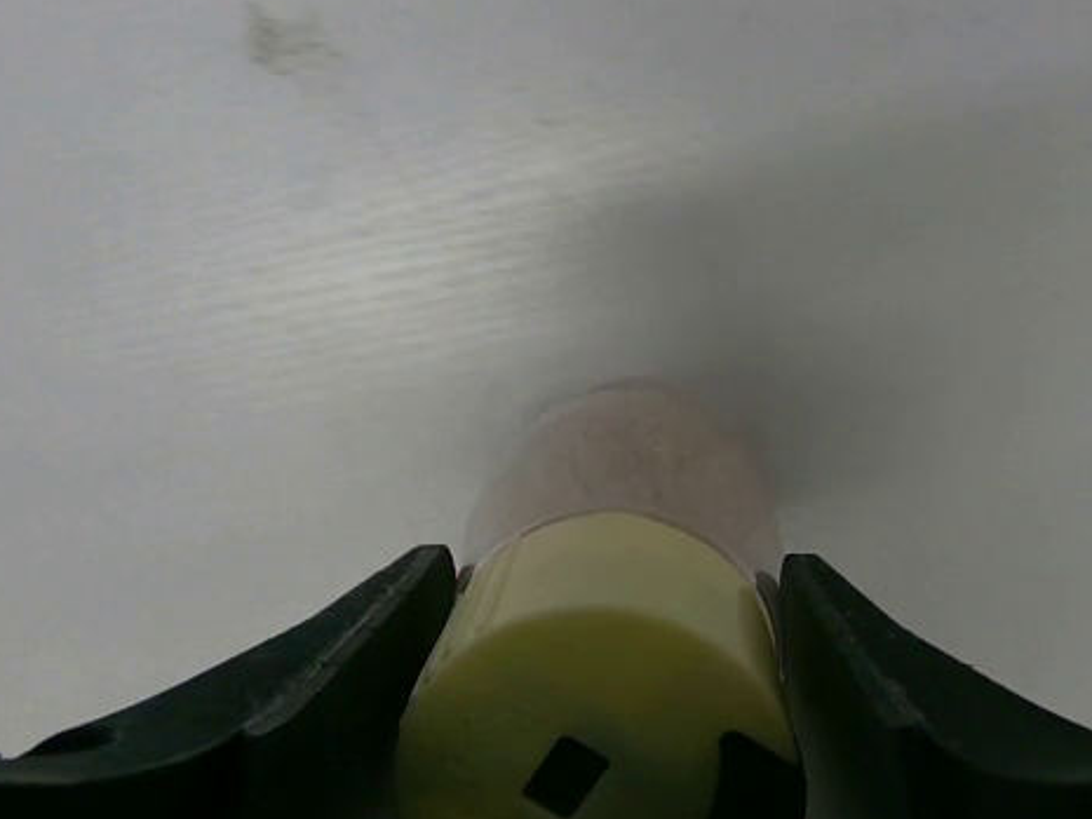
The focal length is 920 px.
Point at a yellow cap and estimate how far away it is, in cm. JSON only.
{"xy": [602, 655], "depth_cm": 10.4}
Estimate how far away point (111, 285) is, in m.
0.20
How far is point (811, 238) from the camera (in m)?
0.20
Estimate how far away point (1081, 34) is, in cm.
19.1
